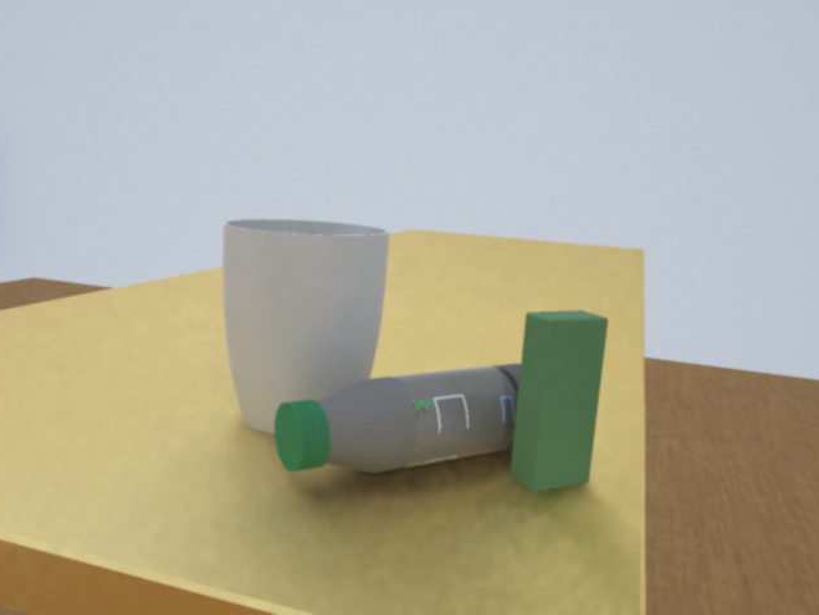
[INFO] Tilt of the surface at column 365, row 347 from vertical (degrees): 7
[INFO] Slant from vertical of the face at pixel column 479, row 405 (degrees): 28
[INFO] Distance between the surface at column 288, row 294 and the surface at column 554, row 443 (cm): 14.2
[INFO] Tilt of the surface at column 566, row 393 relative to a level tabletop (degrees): 90
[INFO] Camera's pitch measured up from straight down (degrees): 80
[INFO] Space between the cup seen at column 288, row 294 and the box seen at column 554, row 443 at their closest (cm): 8.3
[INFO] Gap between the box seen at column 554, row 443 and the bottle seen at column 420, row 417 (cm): 1.2
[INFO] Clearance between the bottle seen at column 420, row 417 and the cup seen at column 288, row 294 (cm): 2.0
